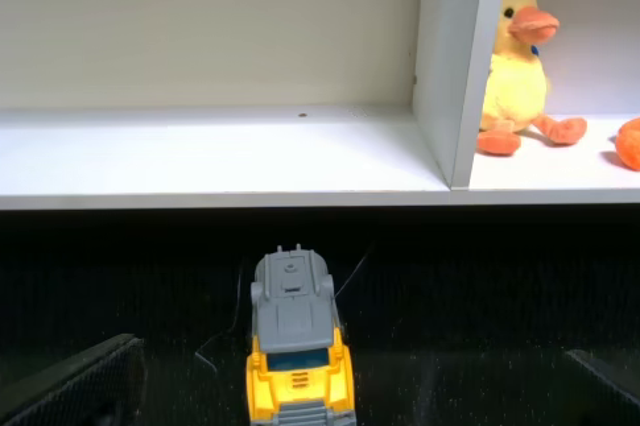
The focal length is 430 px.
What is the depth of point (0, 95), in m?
0.454
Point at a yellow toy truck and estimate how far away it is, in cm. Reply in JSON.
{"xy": [300, 380], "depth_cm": 21.6}
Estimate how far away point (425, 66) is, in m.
0.370
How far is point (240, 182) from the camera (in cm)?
30.7
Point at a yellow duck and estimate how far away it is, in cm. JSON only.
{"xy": [516, 85], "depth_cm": 33.8}
